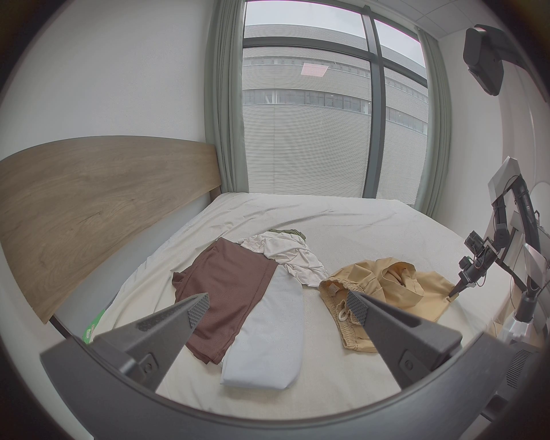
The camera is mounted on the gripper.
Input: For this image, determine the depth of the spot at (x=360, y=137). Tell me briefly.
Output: It's about 129.5 cm away.
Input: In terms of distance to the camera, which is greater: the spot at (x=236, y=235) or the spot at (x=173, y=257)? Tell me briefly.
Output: The spot at (x=236, y=235) sits farther back.
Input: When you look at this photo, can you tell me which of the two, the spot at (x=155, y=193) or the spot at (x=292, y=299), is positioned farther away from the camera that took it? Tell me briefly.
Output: I'd go with the spot at (x=155, y=193).
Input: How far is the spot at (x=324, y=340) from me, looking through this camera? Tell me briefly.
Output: Its depth is about 26.7 cm.
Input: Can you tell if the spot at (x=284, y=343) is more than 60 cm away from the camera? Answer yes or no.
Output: No
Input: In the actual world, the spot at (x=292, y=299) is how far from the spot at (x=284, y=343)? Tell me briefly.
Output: Straight line: 12.8 cm.
